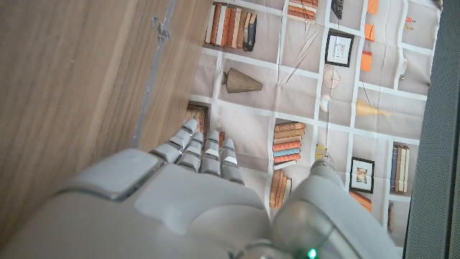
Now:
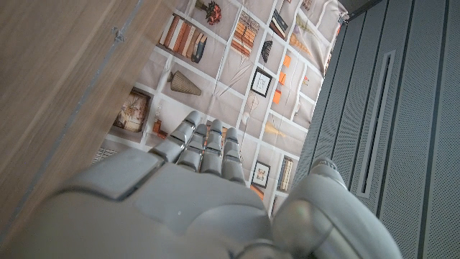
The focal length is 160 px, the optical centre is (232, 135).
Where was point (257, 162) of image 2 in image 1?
[353, 159]
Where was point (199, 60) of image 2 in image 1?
[253, 47]
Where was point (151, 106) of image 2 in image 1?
[210, 117]
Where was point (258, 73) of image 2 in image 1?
[332, 37]
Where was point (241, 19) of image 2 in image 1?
out of view
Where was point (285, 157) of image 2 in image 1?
[396, 144]
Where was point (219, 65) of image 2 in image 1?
[278, 45]
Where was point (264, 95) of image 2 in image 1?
[347, 64]
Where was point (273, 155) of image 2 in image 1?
[376, 144]
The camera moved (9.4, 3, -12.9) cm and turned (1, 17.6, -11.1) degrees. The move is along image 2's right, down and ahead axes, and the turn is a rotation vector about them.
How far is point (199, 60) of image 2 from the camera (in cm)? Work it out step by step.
Same point in image 1: (253, 47)
Lens distortion: small, but non-square pixels can throw off triangulation
Estimated depth ≈ 67.7 cm
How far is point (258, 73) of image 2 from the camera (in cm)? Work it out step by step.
Same point in image 1: (332, 37)
Lens distortion: small, but non-square pixels can throw off triangulation
Estimated depth ≈ 79.4 cm
